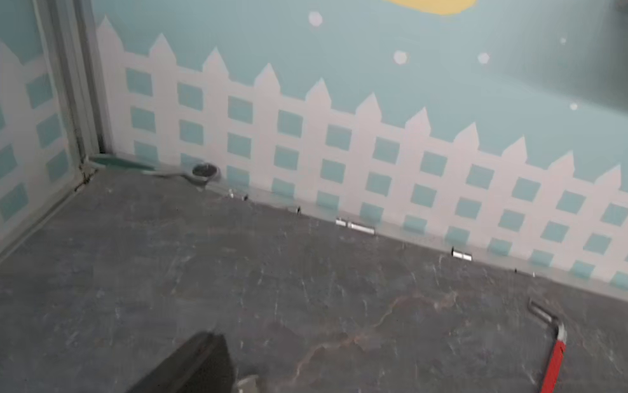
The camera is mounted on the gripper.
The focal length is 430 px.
camera-to-surface at 105,140 minus camera-to-surface at 503,205?
~3.9 inches
Find which of the surface at 250,385 and the surface at 119,121 lies farther from the camera.
the surface at 119,121
How far is the surface at 498,220 located from the surface at 250,385?
~13.1 inches
What's the distance to the surface at 290,82 from the camera position?
~19.6 inches
what is distance between the surface at 503,205 and the surface at 119,121
~19.5 inches
